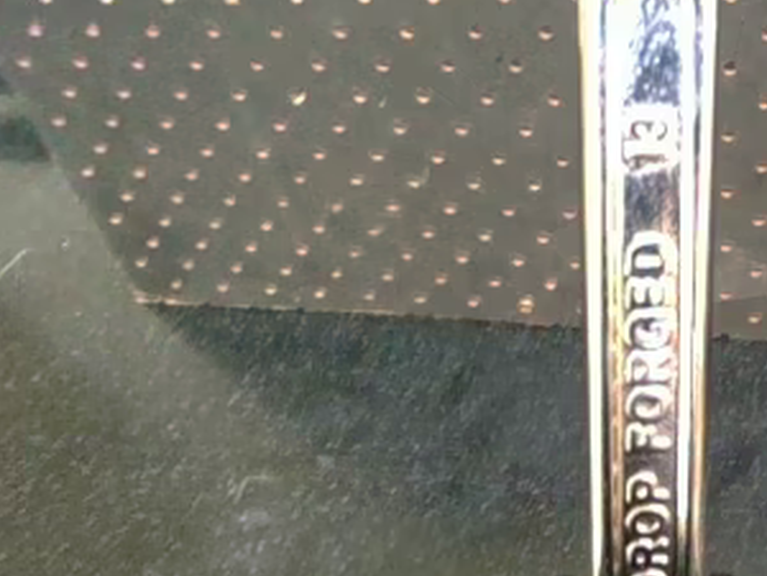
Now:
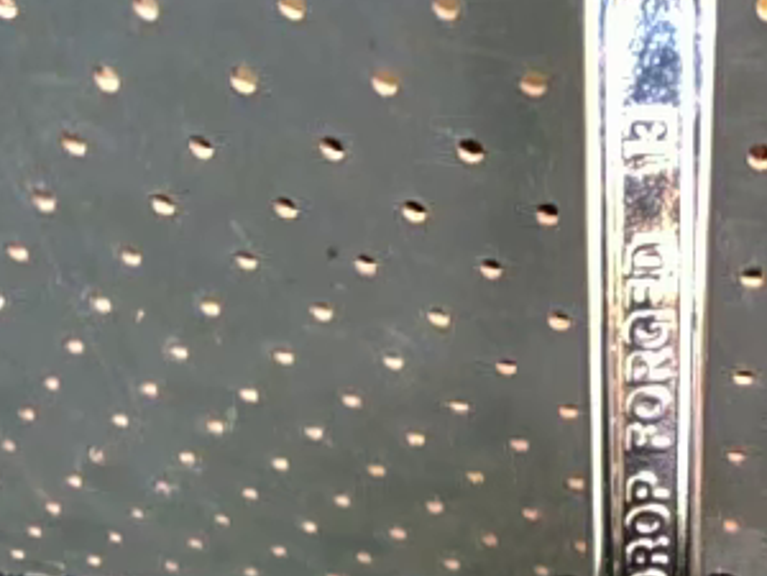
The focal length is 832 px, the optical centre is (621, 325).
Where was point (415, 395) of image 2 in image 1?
[537, 155]
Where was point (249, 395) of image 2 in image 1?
[437, 159]
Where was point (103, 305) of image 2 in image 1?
[360, 99]
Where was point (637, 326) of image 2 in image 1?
moved
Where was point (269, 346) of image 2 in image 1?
[453, 124]
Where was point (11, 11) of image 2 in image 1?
out of view
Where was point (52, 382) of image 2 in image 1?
[320, 155]
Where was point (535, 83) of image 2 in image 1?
out of view
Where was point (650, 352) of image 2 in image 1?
moved
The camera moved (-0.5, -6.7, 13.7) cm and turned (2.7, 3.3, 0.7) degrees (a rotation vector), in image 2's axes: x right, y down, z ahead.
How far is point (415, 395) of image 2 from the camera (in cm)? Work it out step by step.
Same point in image 1: (537, 155)
Lens distortion: small
Without the rotation = (537, 155) rotated by (-2.7, -3.3, -0.7) degrees = (487, 196)
Parallax in y = 196 - 395 = -199 px
Pixels from centre = 196 - 325 = -129 px
Depth = (focal length * move down - pixels from centre * move ahead) / parallax = (832 * (-6.7) - (-129) * 13.7) / (-199) = (-5574.4 - (-1767.3)) / (-199) = -3807.1 / (-199) = 19.1 cm
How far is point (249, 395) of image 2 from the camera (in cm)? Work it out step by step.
Same point in image 1: (437, 159)
Lens distortion: small
Without the rotation = (437, 159) rotated by (-2.7, -3.3, -0.7) degrees = (386, 200)
Parallax in y = 200 - 395 = -195 px
Pixels from centre = 200 - 325 = -125 px
Depth = (focal length * move down - pixels from centre * move ahead) / parallax = (832 * (-6.7) - (-125) * 13.7) / (-195) = (-5574.4 - (-1712.5)) / (-195) = -3861.9 / (-195) = 19.8 cm
